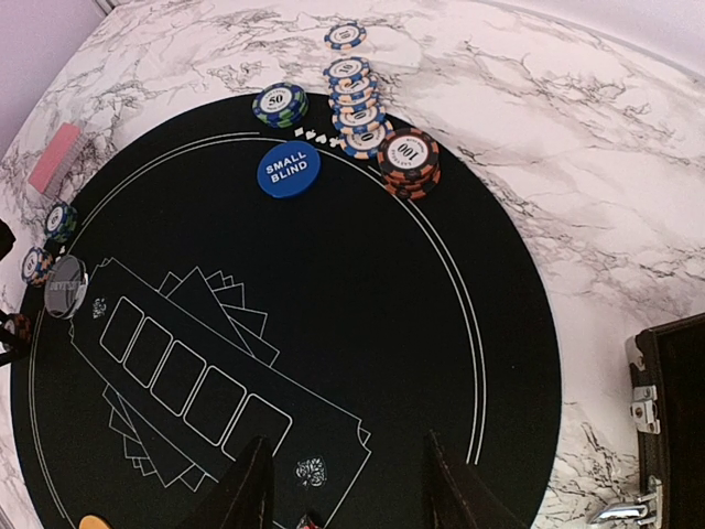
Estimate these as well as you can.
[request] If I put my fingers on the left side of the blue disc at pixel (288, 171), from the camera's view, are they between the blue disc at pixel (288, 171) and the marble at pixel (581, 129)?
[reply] no
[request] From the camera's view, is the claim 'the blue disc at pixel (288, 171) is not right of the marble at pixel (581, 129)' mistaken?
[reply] no
